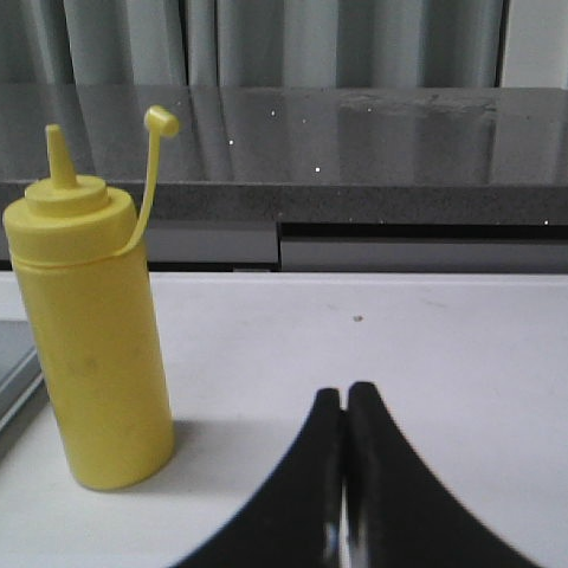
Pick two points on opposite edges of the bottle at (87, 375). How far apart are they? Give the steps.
Physical size ≈ 17.7 cm
Edge pixels: (86, 486), (91, 176)
Apparent size = sqrt((91 - 86)^2 + (486 - 176)^2) = 310 px
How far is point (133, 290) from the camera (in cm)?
30.3
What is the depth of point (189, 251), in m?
0.604
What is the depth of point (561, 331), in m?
0.488
